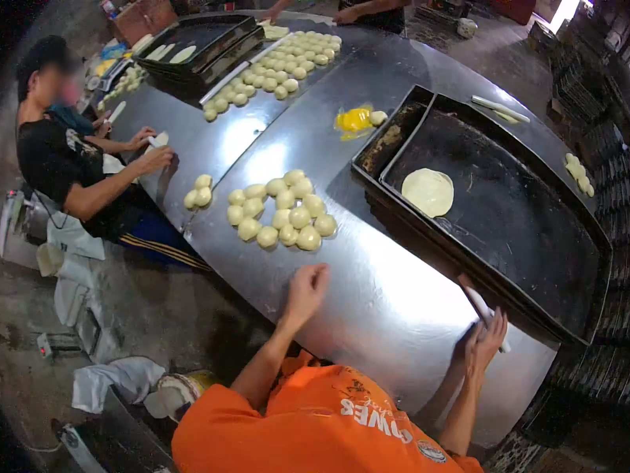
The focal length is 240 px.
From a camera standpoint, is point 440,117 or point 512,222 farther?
point 440,117

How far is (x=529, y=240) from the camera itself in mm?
431

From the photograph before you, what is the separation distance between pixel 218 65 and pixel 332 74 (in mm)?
446

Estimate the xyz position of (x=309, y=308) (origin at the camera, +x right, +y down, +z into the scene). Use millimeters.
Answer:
(-13, 142, 466)

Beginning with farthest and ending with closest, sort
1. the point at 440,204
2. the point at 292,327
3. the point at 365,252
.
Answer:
1. the point at 365,252
2. the point at 440,204
3. the point at 292,327

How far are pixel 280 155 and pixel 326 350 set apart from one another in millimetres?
551

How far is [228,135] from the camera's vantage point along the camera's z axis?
75.5 cm

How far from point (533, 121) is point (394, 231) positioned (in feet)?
2.543

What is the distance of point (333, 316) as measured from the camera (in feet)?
1.817

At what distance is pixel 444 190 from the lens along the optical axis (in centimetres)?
50.4

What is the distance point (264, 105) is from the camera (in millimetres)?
749

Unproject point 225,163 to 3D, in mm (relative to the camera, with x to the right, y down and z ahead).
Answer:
(-288, -231, 713)

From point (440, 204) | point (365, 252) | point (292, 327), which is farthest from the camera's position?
point (365, 252)

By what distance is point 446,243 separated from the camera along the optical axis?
458 mm

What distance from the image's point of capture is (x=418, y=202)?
510mm

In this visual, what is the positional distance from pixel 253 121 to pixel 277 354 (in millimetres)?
711

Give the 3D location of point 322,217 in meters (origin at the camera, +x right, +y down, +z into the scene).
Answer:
(0.018, -0.047, 0.602)

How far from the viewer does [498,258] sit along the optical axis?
1.450 ft

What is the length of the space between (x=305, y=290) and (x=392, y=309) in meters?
0.224

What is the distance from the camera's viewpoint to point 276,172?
2.194 ft

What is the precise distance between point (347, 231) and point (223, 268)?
0.345 m

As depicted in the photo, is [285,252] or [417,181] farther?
[285,252]
